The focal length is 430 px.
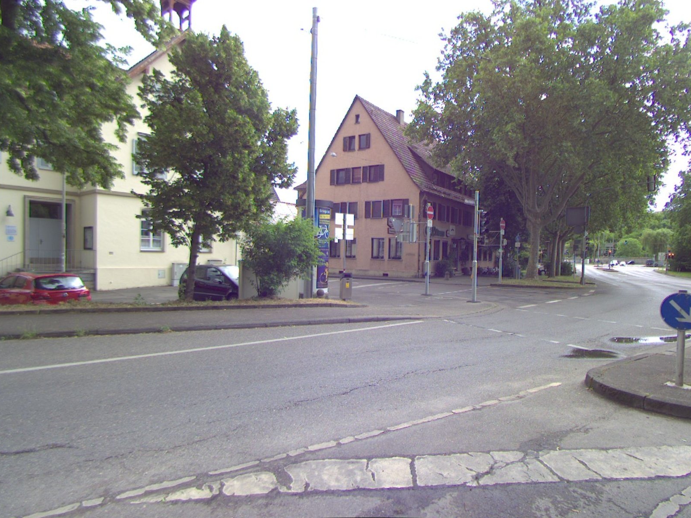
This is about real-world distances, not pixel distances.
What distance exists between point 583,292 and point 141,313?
20.2 m

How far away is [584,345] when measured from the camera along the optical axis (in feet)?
25.2

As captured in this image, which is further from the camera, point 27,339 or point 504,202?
point 504,202

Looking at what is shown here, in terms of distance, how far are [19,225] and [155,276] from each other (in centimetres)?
620

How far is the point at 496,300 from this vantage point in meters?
15.7

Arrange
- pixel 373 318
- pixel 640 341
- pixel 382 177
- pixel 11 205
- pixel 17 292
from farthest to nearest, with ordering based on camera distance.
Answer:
pixel 382 177 → pixel 11 205 → pixel 17 292 → pixel 373 318 → pixel 640 341

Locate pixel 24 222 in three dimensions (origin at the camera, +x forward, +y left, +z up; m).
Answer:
(21.12, 15.11, 1.67)

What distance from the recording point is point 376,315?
10.4 metres

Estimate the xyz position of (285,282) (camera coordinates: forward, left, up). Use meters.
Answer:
(14.29, 1.99, -0.73)

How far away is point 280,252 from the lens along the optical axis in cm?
1218

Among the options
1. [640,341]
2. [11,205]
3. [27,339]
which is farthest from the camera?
[11,205]

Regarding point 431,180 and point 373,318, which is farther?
point 431,180

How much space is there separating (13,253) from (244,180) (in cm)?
1677

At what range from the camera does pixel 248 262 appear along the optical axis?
12.0 meters

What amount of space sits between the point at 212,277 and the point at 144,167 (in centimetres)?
474

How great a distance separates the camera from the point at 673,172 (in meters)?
72.3

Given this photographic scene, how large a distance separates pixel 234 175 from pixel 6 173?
1704 cm

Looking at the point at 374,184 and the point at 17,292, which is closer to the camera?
the point at 17,292

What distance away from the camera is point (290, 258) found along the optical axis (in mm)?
12243

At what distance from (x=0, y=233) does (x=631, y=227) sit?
5939cm

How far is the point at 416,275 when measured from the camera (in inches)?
1220

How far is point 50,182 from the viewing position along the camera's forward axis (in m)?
21.9

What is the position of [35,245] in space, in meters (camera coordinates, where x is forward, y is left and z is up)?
(22.33, 15.45, 0.64)
